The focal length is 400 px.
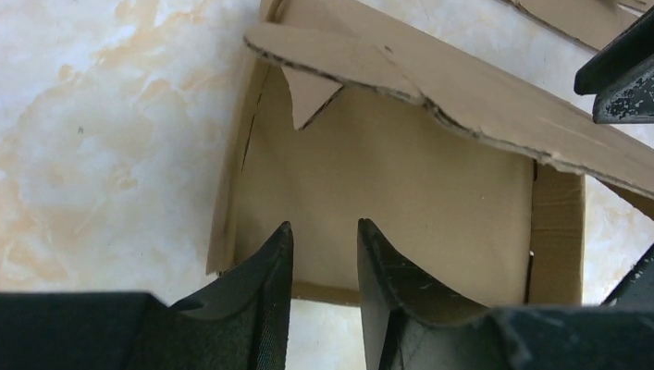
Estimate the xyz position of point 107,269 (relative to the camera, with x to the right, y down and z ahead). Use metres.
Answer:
(-0.091, 0.035, 0.165)

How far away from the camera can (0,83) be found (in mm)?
158

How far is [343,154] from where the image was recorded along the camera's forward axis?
215 millimetres

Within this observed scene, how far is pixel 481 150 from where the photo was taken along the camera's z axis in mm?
252

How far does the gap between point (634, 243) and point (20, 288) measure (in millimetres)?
387

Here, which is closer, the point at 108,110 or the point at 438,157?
the point at 108,110

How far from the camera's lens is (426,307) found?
0.231ft

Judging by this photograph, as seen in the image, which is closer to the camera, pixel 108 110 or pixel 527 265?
pixel 108 110

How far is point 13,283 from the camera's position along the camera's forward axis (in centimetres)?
15.2

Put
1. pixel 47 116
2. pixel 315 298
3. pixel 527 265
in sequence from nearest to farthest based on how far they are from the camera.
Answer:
pixel 47 116 → pixel 315 298 → pixel 527 265

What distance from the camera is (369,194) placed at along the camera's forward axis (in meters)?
0.218

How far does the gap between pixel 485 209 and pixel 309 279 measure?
0.400 ft

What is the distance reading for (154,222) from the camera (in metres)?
0.174

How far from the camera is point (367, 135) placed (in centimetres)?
22.2

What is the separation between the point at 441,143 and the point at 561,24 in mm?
159

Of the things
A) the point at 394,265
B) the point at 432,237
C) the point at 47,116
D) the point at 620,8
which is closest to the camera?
the point at 394,265

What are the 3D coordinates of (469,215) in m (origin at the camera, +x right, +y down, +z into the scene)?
(0.086, 0.019, 0.243)

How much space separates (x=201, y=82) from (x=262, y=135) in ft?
0.125

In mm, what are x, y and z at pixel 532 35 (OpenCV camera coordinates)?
(151, -110, 290)

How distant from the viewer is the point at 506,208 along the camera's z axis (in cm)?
25.4

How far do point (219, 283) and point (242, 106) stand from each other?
0.394ft

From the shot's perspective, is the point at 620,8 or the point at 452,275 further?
the point at 620,8

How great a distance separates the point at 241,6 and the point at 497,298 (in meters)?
0.221
